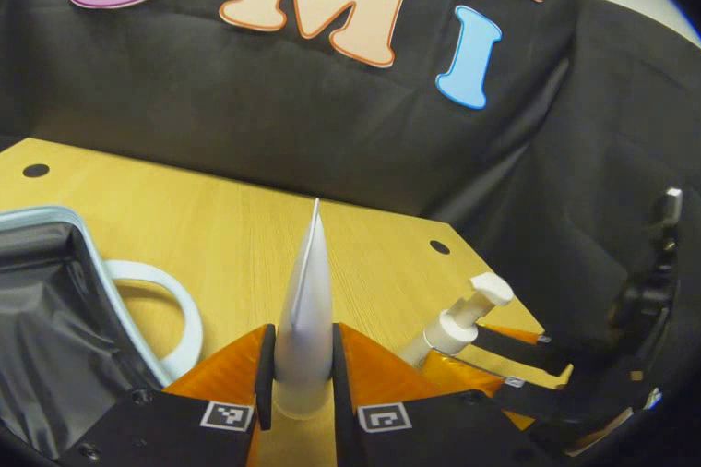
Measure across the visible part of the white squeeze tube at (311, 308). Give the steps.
True size ~ 1.9 cm
Edges: (283, 308), (331, 309)
Size in pixels = sqrt((331 - 283)**2 + (309 - 308)**2) = 48 px
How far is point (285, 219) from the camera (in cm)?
51.1
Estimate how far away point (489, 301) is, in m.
0.177
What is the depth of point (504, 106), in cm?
56.7
